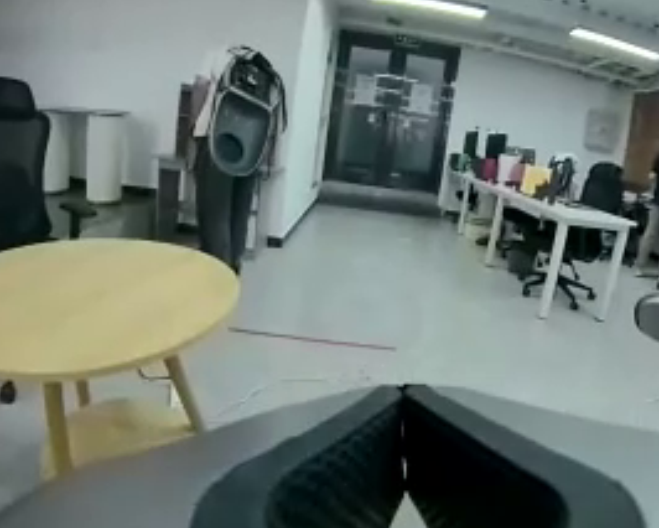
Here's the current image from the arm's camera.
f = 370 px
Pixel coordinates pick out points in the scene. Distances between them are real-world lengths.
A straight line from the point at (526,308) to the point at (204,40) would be 3.27 meters long.
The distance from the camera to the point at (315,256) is 3.12 meters.
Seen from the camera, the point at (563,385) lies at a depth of 1.59 meters.
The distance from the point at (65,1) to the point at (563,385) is 4.80 meters.
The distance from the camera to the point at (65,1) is 2.65 meters.
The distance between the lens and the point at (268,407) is 1.43 meters.
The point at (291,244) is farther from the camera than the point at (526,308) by 0.94 meters.
